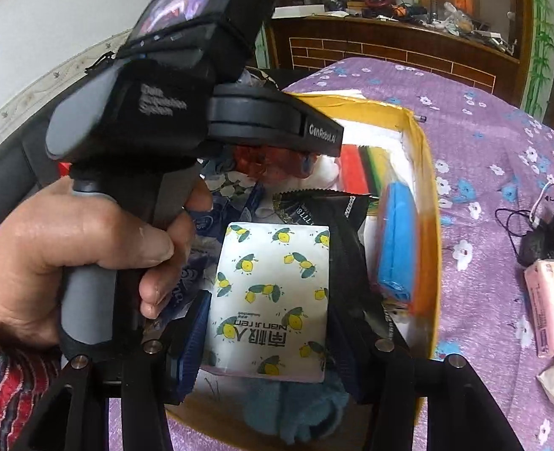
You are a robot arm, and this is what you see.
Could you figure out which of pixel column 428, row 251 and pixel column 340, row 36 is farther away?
pixel column 340, row 36
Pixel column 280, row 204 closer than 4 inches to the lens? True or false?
false
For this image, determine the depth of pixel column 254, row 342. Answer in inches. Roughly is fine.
4 inches
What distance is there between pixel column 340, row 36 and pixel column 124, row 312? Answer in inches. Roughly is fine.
49 inches
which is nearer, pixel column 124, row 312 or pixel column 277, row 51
pixel column 124, row 312
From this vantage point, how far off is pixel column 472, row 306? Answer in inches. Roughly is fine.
6 inches
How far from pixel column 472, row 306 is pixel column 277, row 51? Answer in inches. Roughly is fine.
56 inches
